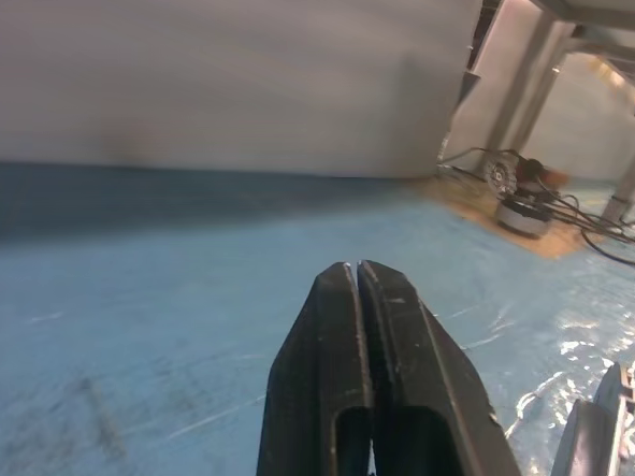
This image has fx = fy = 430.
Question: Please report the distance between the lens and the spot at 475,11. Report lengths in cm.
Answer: ~83.9 centimeters

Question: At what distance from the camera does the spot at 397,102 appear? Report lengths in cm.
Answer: ~82.9 centimeters

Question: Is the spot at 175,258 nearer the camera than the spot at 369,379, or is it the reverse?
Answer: the spot at 369,379

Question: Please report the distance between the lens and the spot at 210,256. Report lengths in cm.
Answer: ~41.8 centimeters

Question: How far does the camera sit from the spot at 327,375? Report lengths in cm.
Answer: ~6.4 centimeters

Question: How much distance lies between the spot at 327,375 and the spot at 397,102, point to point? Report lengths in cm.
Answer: ~83.2 centimeters

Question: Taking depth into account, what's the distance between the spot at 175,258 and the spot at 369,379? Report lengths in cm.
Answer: ~36.4 centimeters

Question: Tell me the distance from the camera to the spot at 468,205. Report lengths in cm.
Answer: ~82.2 centimeters

